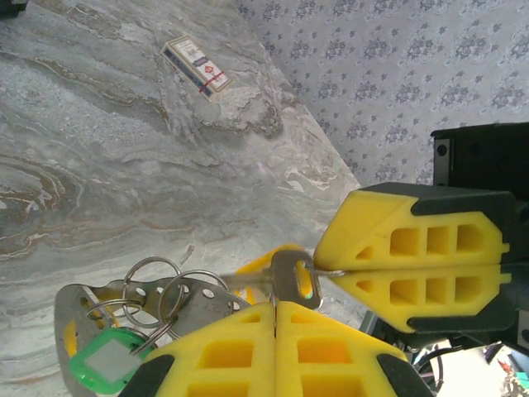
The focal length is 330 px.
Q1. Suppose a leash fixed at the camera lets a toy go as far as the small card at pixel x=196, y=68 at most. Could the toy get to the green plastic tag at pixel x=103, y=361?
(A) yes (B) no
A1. (A)

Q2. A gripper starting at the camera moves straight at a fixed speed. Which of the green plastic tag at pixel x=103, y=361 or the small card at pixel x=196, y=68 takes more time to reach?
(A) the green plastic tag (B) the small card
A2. (B)

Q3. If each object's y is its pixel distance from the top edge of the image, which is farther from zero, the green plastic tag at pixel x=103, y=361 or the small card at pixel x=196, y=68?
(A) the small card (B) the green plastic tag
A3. (B)

